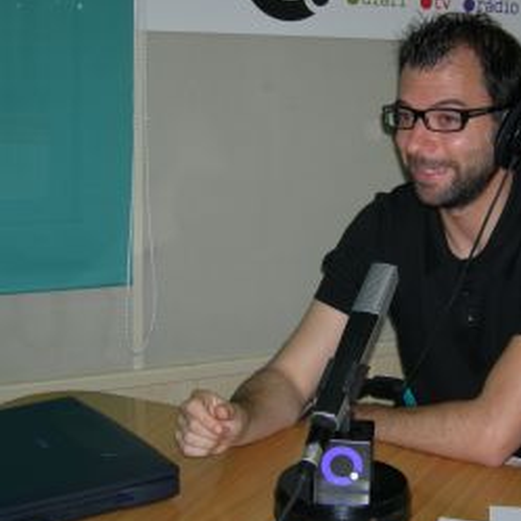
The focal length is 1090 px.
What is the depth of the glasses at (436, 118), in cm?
147.5
